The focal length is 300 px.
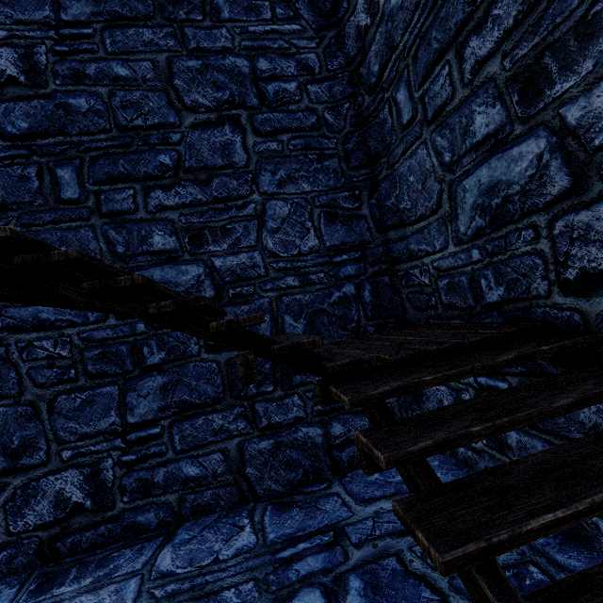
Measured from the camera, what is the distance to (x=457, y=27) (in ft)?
8.39

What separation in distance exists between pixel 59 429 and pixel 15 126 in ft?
11.8

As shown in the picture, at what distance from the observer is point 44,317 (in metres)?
3.48

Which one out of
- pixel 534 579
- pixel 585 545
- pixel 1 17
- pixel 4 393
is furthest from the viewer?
pixel 1 17

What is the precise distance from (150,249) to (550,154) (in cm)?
396

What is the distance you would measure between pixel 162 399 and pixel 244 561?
1.87 metres

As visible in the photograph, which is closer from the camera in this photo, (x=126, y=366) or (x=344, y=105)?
(x=126, y=366)

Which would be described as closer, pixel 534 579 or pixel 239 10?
pixel 534 579

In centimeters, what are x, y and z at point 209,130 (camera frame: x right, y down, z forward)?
(-122, -227, 400)

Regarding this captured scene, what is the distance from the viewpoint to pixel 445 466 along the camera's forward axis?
363 centimetres

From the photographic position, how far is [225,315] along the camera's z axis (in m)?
3.43

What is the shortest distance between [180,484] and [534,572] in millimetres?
3416

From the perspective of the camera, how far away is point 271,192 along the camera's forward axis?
4078 millimetres

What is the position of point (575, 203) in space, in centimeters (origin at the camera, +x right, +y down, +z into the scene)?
(176, -63, 194)

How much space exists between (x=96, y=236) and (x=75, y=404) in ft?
6.49

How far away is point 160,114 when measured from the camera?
3.91 meters

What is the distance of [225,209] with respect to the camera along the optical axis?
395 centimetres

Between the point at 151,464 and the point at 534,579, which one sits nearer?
the point at 534,579

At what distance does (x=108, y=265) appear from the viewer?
216 centimetres

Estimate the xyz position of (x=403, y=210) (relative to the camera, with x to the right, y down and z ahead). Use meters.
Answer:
(1.30, -1.16, 3.83)

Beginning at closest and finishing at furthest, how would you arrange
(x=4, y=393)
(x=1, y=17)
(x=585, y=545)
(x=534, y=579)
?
(x=534, y=579), (x=585, y=545), (x=4, y=393), (x=1, y=17)

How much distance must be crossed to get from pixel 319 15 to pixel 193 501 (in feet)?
22.3

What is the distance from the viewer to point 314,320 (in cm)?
402
